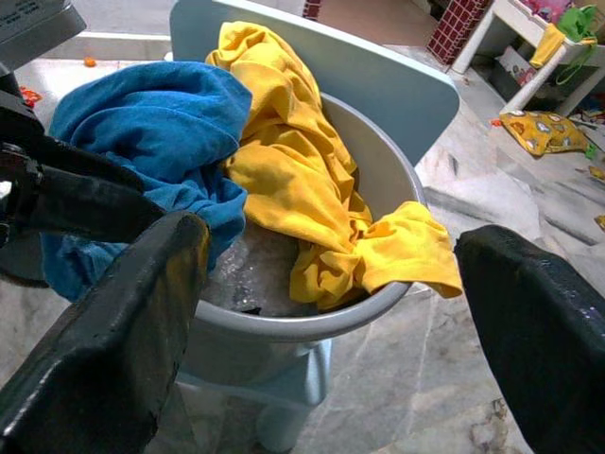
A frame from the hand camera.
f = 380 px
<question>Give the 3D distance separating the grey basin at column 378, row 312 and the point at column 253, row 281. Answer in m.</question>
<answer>0.123</answer>
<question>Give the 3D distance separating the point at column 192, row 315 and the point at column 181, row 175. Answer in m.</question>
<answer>0.209</answer>
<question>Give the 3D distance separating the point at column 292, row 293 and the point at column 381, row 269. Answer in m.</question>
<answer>0.094</answer>
